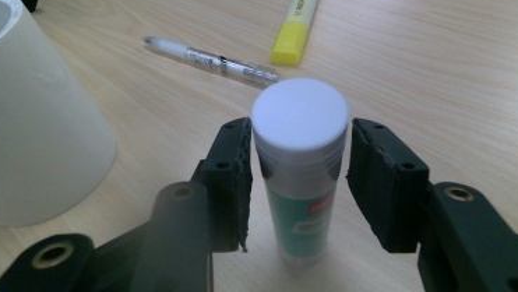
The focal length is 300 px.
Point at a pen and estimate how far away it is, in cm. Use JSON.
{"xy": [257, 74], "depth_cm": 22.7}
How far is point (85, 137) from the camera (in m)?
0.169
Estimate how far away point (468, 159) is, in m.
0.175
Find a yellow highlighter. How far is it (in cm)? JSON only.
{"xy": [286, 50], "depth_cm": 23.5}
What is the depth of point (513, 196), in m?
0.159
